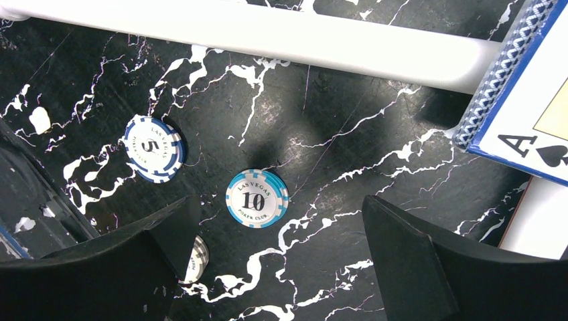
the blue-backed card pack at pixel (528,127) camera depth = 11.3 cm.
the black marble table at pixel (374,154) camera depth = 18.1 cm.
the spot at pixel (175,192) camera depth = 22.0 cm.
